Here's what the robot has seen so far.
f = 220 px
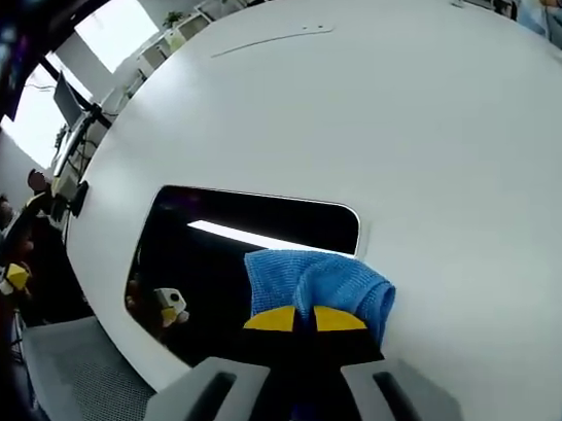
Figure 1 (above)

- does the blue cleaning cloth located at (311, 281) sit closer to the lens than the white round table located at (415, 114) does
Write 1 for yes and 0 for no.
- 1
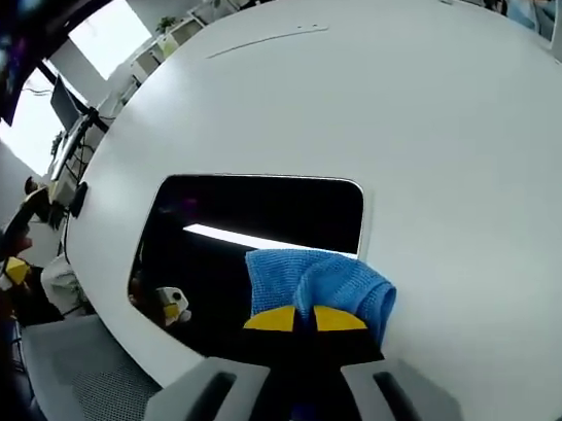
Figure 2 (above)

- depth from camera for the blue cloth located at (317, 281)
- 11.6 centimeters
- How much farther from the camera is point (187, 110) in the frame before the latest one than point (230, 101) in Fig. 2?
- 4.0 centimeters
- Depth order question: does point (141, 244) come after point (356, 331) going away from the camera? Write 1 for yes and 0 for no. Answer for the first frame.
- 1
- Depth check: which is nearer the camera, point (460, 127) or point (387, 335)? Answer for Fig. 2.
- point (387, 335)
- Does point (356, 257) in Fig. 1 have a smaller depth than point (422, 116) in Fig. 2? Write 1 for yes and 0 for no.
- 1
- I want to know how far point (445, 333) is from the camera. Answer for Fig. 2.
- 9.4 centimeters
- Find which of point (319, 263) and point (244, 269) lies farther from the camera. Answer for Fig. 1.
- point (244, 269)
